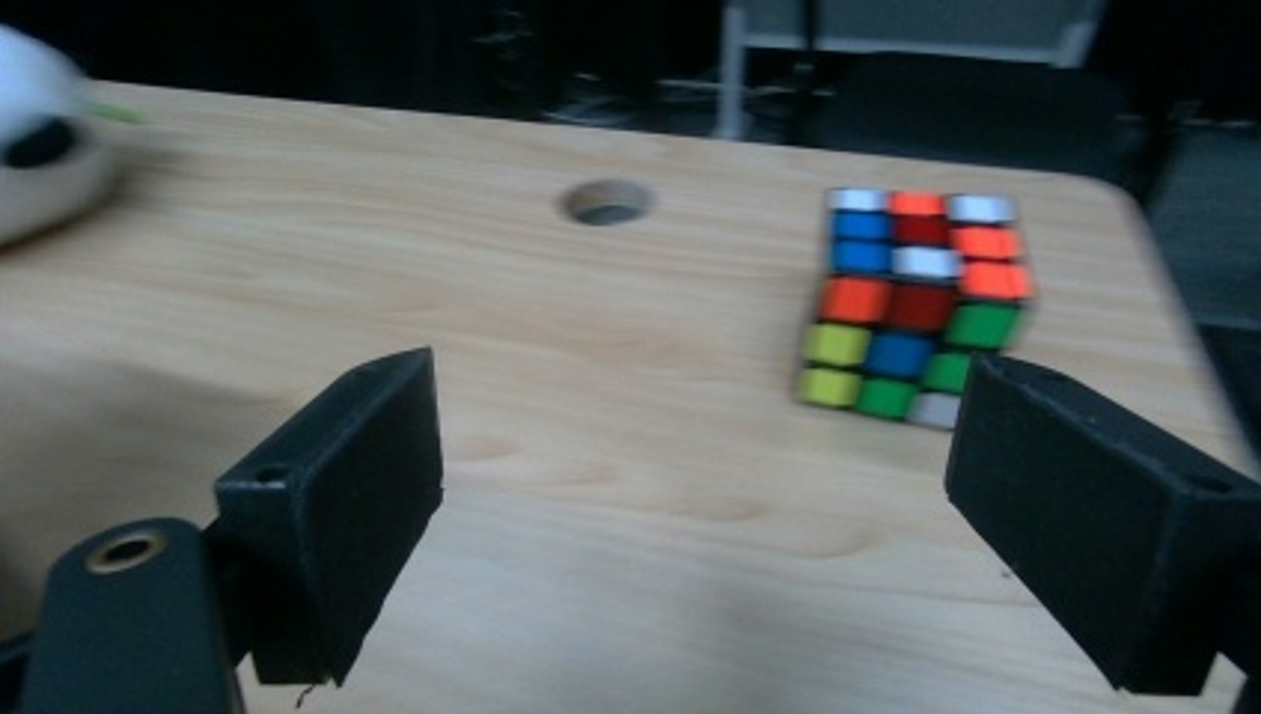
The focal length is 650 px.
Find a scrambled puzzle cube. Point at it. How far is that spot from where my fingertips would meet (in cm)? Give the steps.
Where the fingertips would meet: at (680, 394), depth: about 11.2 cm
Scrambled puzzle cube: at (926, 293), depth: about 18.2 cm
Ahead = object depth - fingertip depth = 18.2 - 11.2 = 7.0 cm
Right of the fingertips: about 7.5 cm
Down from the fingertips: about -2.4 cm
Straight-line distance = sqrt(ahead^2 + right^2 + down^2) = sqrt(7.0^2 + 7.5^2 + (-2.4)^2) = 10.5 cm
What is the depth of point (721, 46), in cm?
185.1
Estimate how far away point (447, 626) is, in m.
0.17
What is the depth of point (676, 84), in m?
1.93
